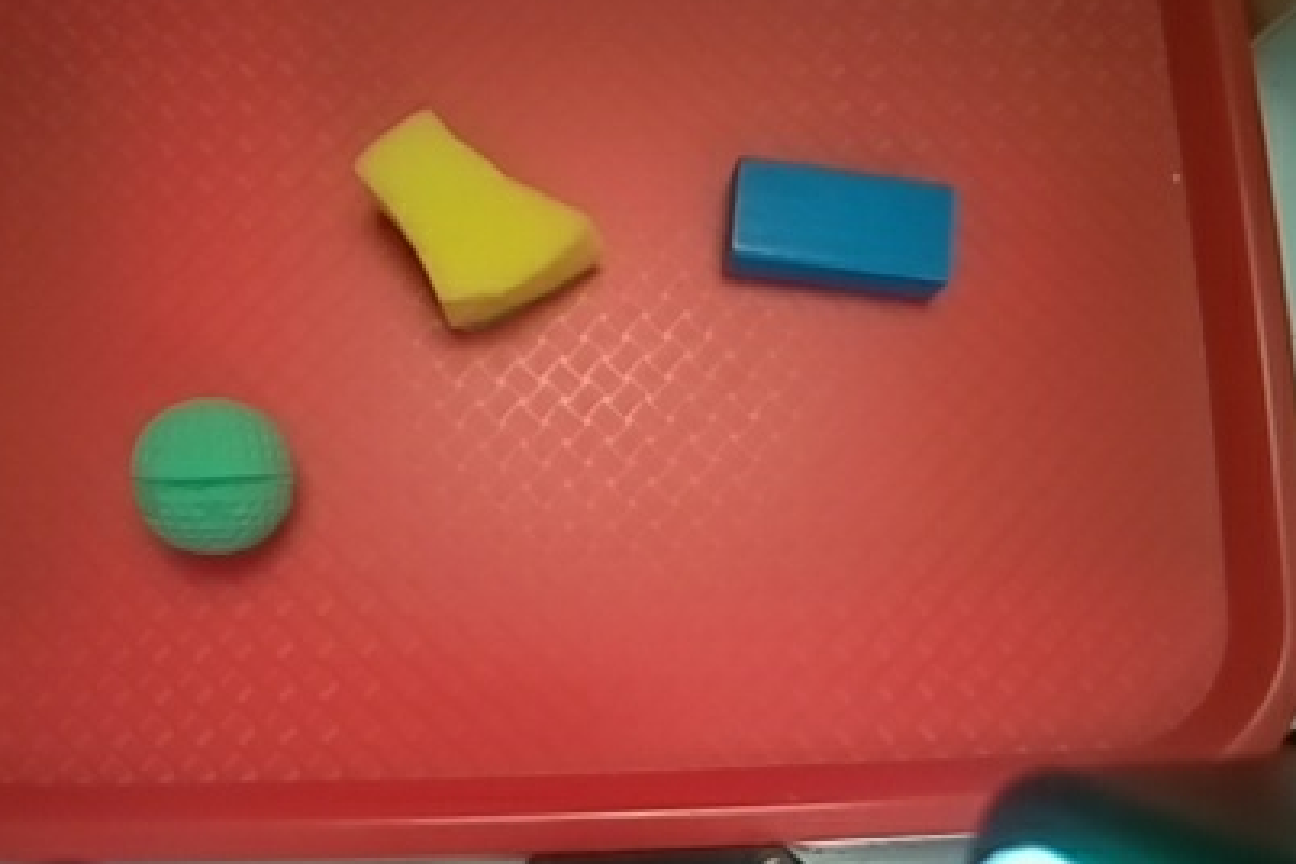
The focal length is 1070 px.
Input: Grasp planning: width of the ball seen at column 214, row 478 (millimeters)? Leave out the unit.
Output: 37
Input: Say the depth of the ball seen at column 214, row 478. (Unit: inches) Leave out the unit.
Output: 10
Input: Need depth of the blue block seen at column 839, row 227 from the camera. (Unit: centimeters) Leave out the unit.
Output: 28
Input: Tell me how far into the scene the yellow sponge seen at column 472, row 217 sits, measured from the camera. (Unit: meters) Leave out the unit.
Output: 0.26
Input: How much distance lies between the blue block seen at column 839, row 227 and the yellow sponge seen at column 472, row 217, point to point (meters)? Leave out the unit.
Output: 0.10
